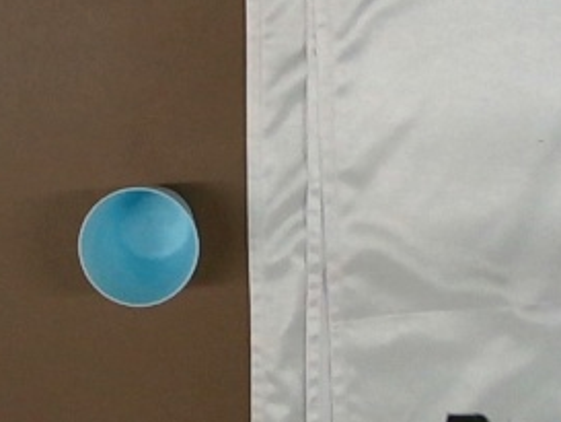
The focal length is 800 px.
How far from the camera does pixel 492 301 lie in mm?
603

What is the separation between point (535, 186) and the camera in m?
0.590

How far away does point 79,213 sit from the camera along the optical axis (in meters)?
0.585

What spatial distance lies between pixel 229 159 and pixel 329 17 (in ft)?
0.413

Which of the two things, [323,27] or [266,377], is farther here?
[266,377]

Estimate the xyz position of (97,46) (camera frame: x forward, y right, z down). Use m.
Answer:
(0.565, -0.132, -0.119)

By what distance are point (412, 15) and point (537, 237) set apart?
0.619ft

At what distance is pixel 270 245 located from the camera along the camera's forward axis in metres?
0.592

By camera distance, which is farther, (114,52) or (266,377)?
(266,377)

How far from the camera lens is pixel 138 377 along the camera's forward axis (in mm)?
606

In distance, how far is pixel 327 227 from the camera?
59.0cm

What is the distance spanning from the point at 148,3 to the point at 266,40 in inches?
3.48

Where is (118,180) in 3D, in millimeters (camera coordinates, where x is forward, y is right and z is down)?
(582, -119, -23)

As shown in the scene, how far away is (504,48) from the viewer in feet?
1.880

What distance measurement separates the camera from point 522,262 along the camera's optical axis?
0.599m

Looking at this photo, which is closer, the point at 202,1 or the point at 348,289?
the point at 202,1

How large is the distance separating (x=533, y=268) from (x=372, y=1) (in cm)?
23.1
